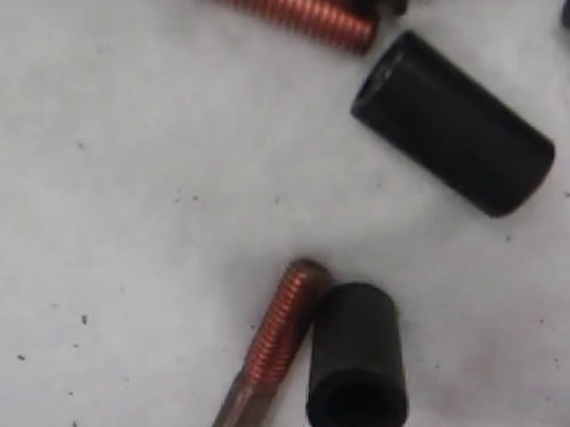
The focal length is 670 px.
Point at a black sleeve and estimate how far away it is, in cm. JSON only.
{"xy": [357, 364], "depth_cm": 11.5}
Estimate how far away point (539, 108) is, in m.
0.127
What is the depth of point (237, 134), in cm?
12.8
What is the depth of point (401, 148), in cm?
12.0
